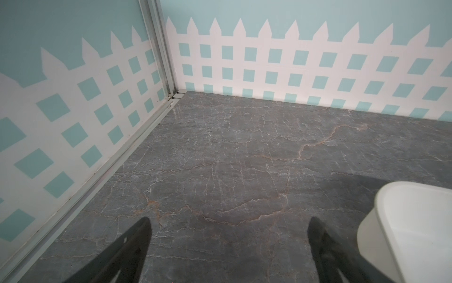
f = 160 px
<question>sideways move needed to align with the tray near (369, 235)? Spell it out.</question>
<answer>right: five inches</answer>
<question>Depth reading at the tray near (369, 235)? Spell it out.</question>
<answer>six inches</answer>
